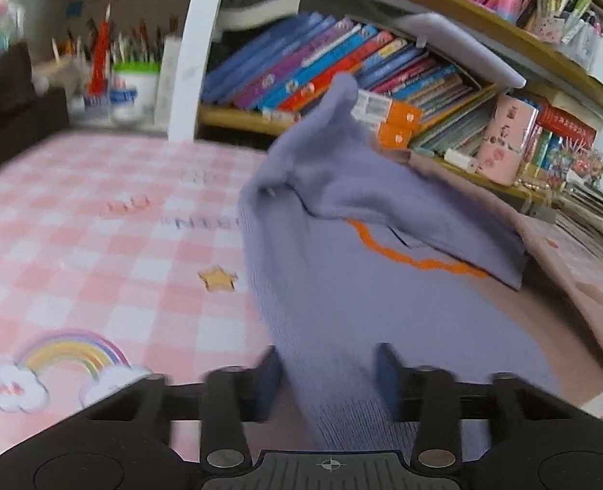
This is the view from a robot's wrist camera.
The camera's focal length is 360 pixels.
<question>Which sits in front relative to the camera, the point at (412, 133) or the point at (436, 347)?
1) the point at (436, 347) 2) the point at (412, 133)</question>
<answer>1</answer>
<question>How much distance separates the camera from the point at (56, 247)?
1) 21.7 cm 2) 11.8 cm</question>
<answer>1</answer>
<question>Tell me how far into the scene the point at (587, 172) sits, measured from the camera.
1) 39.0 cm 2) 24.7 cm 3) 15.6 cm 4) 61.7 cm</question>
<answer>4</answer>
<question>Which object lies further away from the lens, the point at (130, 157) or the point at (479, 98)?
1) the point at (130, 157) 2) the point at (479, 98)</question>
<answer>2</answer>
